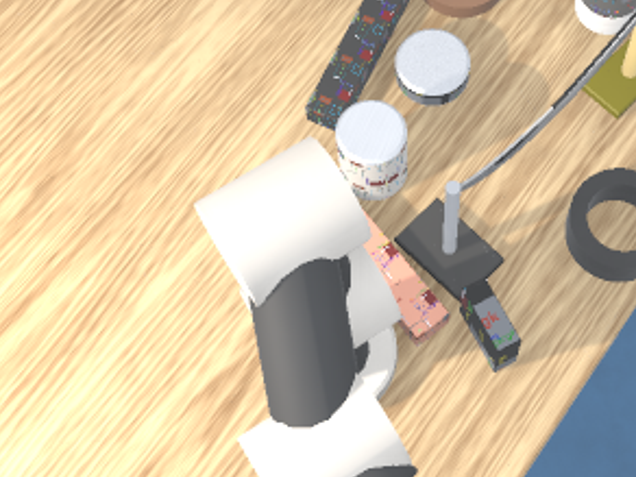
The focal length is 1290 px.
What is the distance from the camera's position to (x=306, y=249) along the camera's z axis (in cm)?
105.2

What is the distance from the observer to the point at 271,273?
3.443 feet

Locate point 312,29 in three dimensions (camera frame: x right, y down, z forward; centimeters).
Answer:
(-0.7, -24.3, 150.2)

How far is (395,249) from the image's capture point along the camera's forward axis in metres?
1.366

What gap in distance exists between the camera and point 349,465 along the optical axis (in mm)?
1064

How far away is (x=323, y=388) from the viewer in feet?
3.502

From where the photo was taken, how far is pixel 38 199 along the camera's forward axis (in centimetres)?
145.5

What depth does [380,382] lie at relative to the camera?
1322 mm

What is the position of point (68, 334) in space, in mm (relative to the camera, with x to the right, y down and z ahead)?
(-256, 97, 1401)

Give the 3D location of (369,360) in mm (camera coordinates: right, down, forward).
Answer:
(53, 123, 1331)

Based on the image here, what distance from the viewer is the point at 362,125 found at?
1336 millimetres

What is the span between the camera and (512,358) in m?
1.332
